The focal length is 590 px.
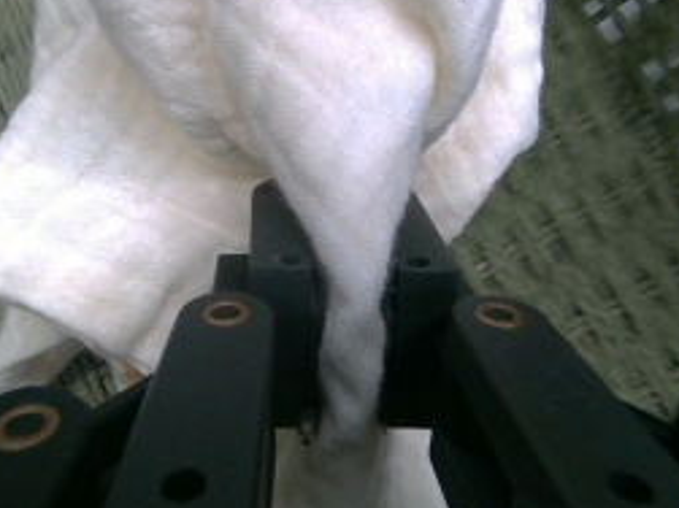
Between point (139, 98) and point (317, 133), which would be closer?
point (317, 133)

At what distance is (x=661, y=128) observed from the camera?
6.80 inches

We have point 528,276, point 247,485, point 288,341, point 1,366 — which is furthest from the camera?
point 528,276

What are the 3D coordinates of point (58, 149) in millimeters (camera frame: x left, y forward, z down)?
(61, 121, -22)

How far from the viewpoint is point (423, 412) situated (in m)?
0.091

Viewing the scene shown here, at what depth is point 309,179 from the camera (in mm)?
89

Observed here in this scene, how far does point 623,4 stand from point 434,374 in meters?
0.128

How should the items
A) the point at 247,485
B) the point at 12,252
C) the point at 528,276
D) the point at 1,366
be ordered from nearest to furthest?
the point at 247,485
the point at 12,252
the point at 1,366
the point at 528,276

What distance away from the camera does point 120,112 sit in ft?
0.404

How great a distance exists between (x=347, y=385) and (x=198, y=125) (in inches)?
2.18

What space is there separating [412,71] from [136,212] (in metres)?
0.064

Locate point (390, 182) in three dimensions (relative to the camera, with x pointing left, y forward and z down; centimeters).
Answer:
(-0.8, 9.1, -1.1)

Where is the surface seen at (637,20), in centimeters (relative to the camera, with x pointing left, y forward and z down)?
(-7.9, 16.1, -6.2)

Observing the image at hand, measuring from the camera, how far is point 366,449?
0.094m

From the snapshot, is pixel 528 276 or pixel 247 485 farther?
pixel 528 276

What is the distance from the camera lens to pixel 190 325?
73mm

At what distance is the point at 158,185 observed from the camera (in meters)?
0.123

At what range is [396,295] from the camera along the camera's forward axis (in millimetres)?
86

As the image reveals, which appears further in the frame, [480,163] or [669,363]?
[669,363]

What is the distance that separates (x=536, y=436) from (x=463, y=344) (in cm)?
1.8

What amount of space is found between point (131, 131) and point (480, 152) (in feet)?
0.244

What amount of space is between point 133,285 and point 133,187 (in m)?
0.021

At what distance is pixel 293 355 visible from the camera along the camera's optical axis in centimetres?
8.6
